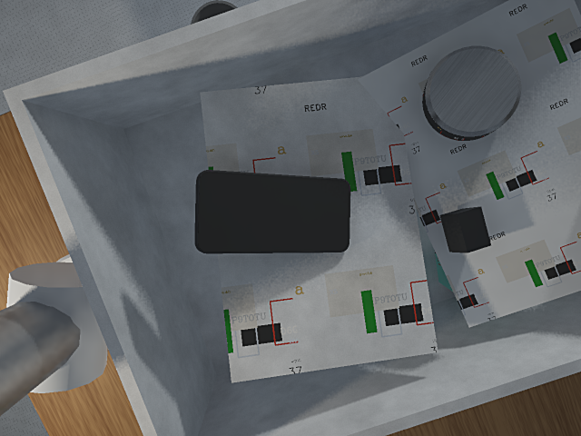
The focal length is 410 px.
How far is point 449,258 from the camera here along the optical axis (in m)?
0.441

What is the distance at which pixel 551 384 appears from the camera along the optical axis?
0.608 meters

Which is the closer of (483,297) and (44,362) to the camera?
(44,362)

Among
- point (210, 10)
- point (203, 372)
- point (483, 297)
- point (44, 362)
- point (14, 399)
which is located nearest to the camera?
point (14, 399)

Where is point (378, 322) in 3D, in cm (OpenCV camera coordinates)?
(8.9, 10.6, 41.2)

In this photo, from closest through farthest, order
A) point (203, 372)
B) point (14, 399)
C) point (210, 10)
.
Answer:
point (14, 399) < point (210, 10) < point (203, 372)

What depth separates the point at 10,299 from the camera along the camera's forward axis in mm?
432

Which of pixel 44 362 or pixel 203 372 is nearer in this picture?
pixel 44 362

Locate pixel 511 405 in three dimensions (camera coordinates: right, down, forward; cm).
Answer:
(33.3, 28.2, 61.1)

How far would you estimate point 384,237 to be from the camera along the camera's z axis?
0.422 meters

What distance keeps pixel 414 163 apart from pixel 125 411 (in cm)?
53.9

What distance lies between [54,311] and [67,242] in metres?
0.114

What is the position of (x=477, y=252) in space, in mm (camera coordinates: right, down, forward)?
(200, 37, 434)

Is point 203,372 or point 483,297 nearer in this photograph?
point 483,297

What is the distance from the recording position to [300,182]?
1.284ft

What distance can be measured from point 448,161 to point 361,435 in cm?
28.5

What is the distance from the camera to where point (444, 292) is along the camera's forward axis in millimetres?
588

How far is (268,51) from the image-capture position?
435mm

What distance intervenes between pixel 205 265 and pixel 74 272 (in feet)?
0.544

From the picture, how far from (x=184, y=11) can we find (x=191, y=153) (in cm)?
84.8

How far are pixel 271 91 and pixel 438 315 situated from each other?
0.365 meters

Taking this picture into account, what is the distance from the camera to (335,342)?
0.407 metres

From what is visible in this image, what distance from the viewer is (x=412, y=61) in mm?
424
